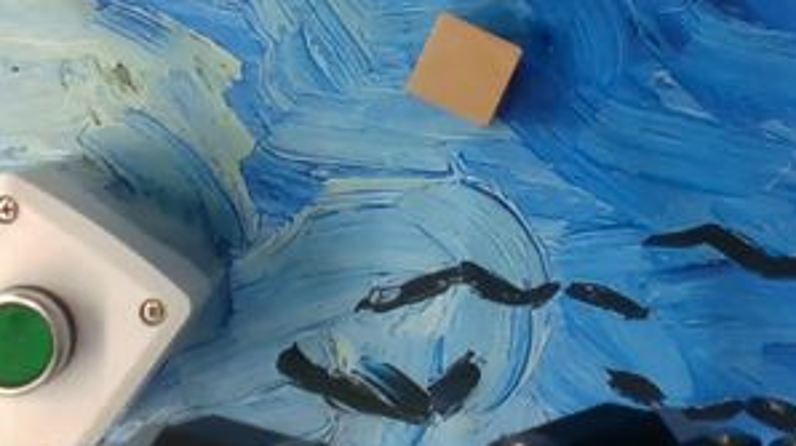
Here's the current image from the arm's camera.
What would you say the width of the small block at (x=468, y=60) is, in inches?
That'd be about 1.2 inches.
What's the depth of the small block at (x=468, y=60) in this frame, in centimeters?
Close to 39.8 centimeters.
